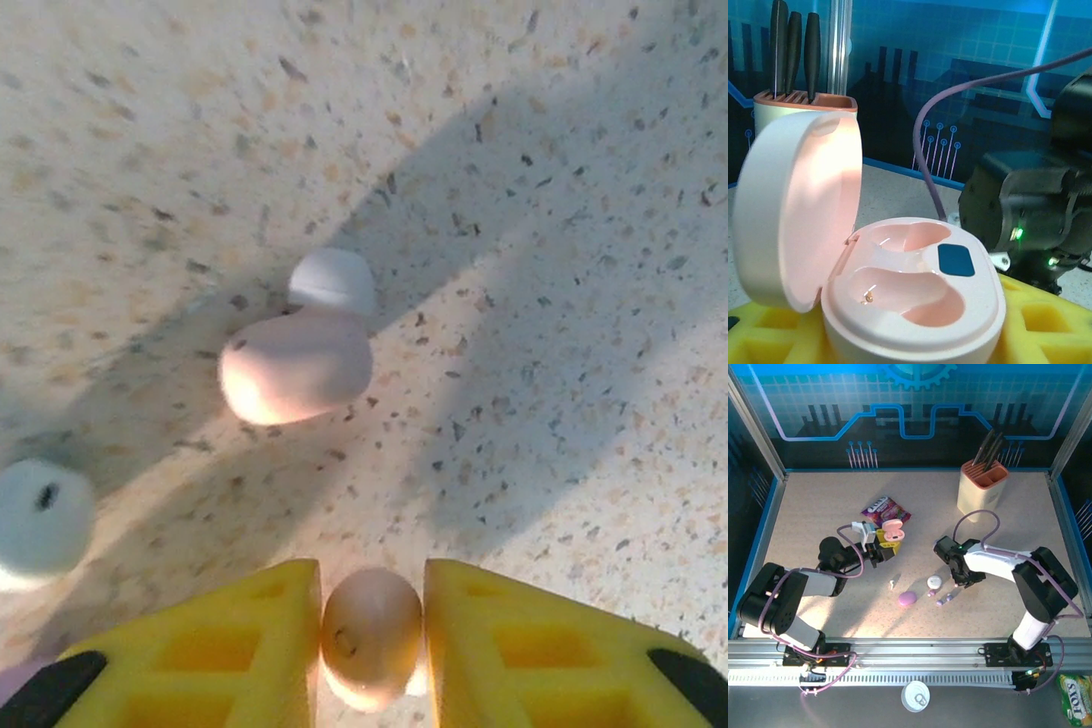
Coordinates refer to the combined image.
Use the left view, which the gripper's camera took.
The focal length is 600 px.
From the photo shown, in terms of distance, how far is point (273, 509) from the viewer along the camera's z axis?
9.7 cm

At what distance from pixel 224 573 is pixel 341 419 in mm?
32

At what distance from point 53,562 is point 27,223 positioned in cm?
4.4

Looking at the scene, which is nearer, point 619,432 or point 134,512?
point 134,512

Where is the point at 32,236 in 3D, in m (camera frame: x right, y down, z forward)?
(-0.043, -0.017, 0.077)

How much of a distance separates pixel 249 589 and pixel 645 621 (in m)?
0.100

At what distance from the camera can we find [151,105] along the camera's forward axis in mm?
78

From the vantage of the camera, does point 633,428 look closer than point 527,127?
No

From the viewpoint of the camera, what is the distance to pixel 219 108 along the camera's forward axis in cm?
8.1

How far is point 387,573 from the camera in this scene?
0.089m

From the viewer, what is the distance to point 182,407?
0.290 feet

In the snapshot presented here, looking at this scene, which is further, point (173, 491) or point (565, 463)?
point (565, 463)

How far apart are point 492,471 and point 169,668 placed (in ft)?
0.212

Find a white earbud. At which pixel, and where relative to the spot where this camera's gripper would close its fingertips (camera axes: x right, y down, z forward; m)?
(21, 524), offset (-0.045, -0.015, -0.018)

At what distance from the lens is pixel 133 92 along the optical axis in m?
0.077

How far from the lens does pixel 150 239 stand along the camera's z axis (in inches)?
3.22

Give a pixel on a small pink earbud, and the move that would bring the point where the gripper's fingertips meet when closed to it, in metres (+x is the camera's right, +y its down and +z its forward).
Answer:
(370,634), offset (-0.001, 0.003, -0.010)

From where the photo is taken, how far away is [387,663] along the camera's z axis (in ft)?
0.275

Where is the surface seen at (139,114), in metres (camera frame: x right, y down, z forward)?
(-0.030, -0.033, 0.078)
